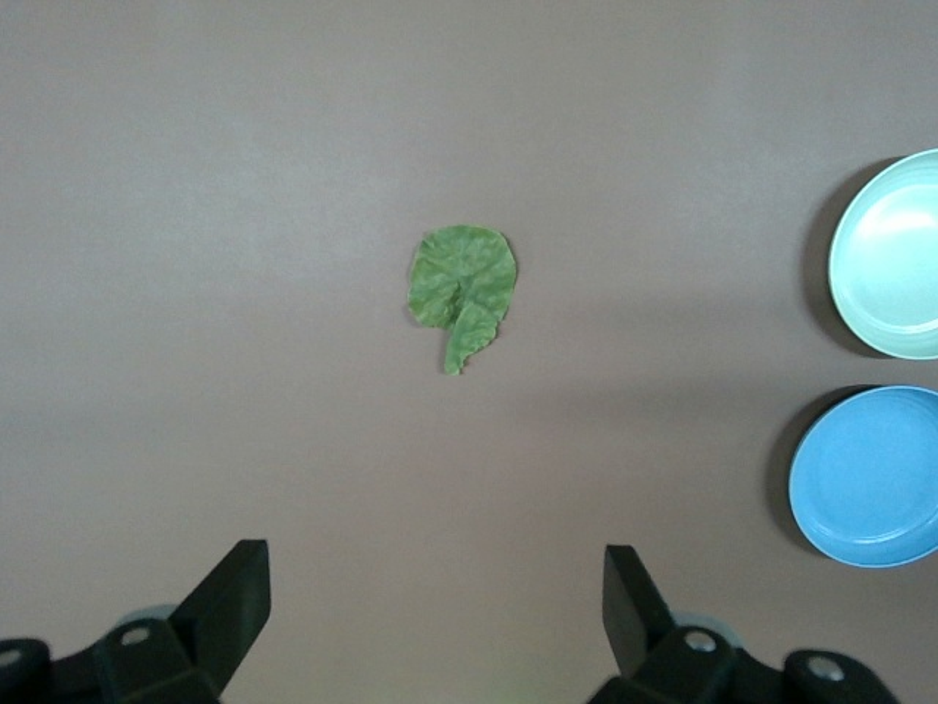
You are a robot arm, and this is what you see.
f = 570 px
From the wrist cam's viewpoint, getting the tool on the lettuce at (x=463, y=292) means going up.
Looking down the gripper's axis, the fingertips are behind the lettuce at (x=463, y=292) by 411 mm.
